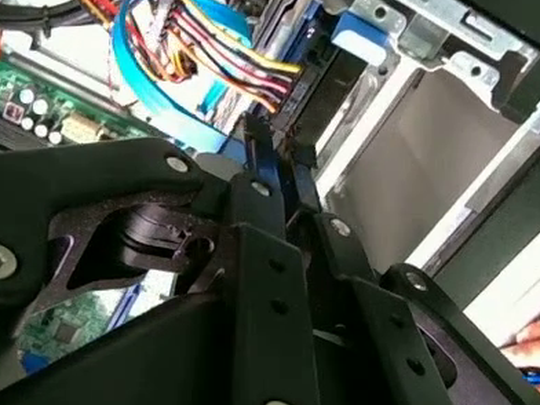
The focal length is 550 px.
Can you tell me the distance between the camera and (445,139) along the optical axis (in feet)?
0.833

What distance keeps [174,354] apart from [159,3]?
0.371 feet

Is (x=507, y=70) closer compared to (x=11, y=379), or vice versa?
(x=11, y=379)

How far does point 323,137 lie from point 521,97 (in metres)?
0.062

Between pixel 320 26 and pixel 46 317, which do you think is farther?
pixel 46 317

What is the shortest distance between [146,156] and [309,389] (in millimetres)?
57

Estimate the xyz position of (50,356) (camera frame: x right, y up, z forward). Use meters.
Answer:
(-0.175, -0.122, 0.423)

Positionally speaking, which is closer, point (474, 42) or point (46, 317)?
point (474, 42)

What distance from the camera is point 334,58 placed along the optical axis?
174 mm

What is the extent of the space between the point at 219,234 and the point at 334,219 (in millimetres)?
36

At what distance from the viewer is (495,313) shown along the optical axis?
427 millimetres

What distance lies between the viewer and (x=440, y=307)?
11.8cm

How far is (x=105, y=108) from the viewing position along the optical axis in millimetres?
329

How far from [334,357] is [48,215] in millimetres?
51

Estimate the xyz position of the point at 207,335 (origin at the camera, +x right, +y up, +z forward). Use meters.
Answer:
(-0.010, -0.020, 0.082)

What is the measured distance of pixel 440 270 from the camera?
191 millimetres

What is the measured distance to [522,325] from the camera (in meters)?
0.431

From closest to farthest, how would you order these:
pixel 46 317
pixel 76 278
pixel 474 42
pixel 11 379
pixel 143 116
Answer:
pixel 11 379 < pixel 76 278 < pixel 474 42 < pixel 143 116 < pixel 46 317

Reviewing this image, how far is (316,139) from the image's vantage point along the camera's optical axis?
189 millimetres

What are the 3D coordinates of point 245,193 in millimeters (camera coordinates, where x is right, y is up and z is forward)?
(-5, 2, 116)

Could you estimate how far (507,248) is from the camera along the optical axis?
0.187 meters

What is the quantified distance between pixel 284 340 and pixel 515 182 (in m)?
0.127

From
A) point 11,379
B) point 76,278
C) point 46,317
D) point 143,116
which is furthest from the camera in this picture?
point 46,317
